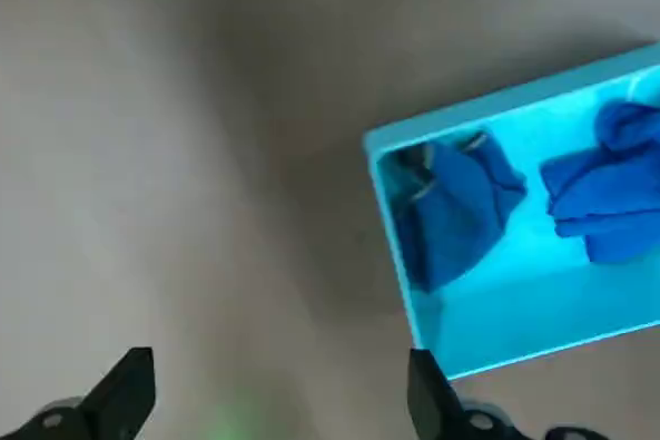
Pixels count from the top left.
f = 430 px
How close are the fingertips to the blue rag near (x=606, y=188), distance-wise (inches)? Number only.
16.0
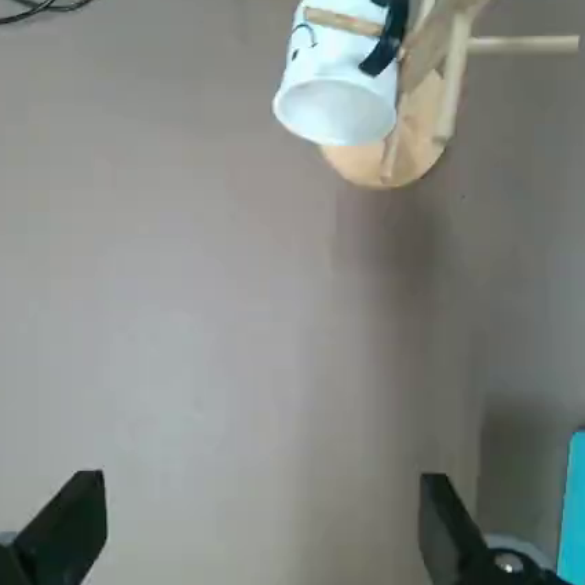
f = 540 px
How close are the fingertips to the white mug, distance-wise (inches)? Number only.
11.8
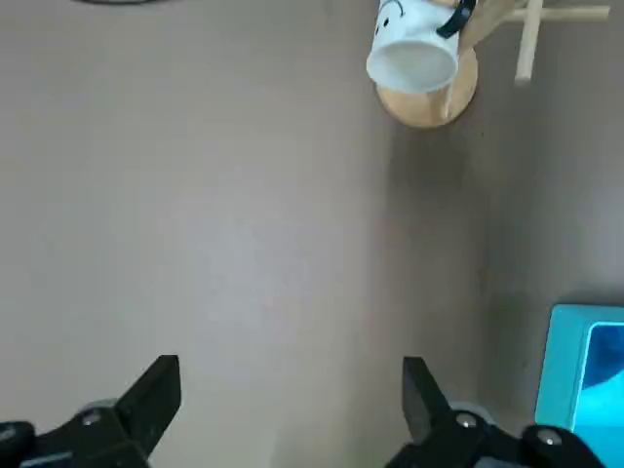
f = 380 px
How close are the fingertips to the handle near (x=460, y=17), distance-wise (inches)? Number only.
13.2
